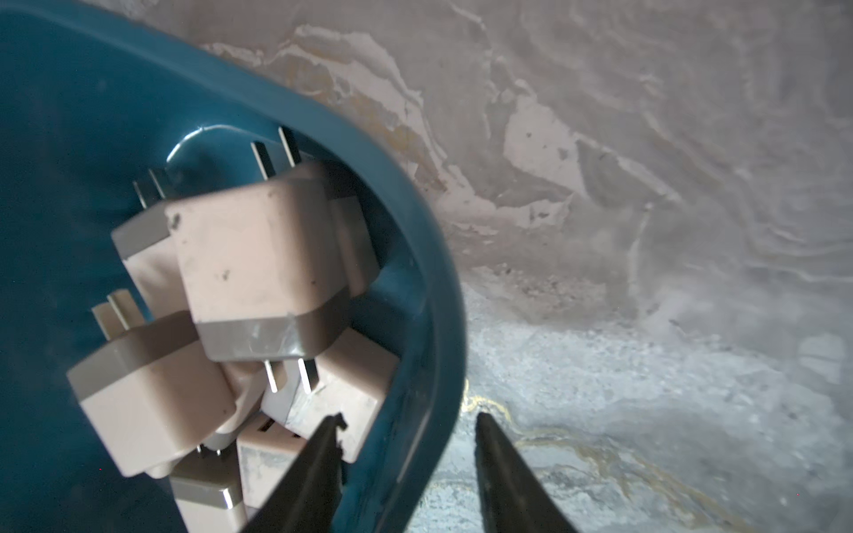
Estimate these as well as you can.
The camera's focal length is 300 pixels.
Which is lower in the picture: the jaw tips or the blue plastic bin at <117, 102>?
The jaw tips.
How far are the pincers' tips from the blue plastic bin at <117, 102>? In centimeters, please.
Roughly 14.7 centimeters.
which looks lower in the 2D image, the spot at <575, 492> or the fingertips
The spot at <575, 492>.
